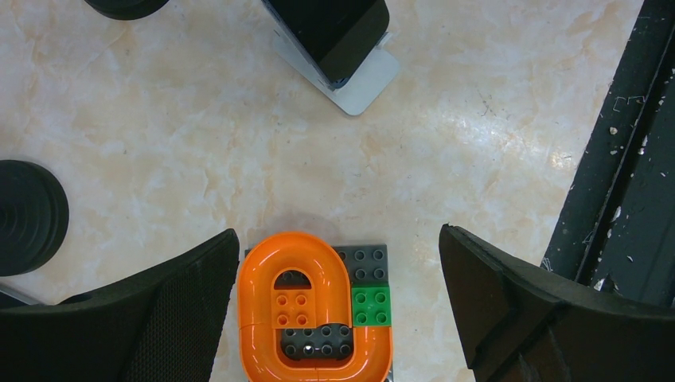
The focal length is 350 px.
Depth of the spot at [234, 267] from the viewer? 5.7 in
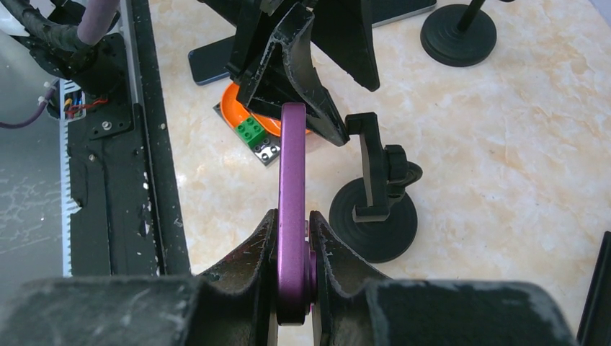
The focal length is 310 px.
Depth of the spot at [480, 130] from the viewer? 17.3 in
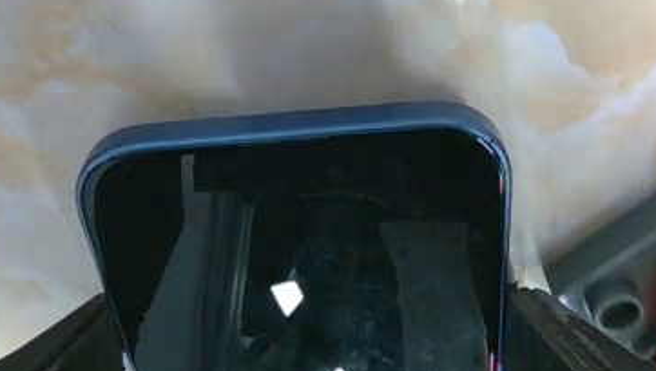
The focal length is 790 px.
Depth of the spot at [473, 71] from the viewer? 5.1 in
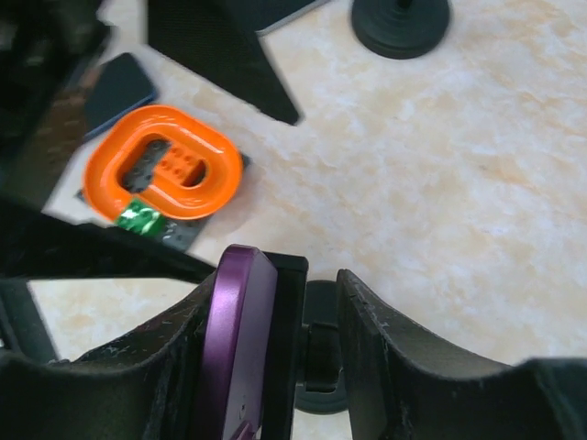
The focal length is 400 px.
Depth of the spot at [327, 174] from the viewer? 15.7 in
